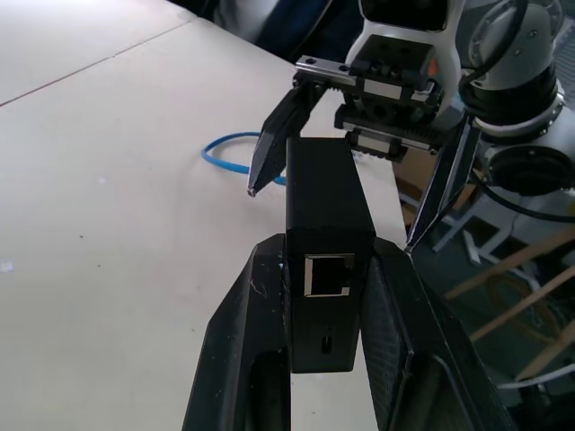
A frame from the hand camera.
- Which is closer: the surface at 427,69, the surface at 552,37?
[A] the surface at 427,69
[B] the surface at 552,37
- A
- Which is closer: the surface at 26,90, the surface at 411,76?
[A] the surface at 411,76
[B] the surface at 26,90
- A
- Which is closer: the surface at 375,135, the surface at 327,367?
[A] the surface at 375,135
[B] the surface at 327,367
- B
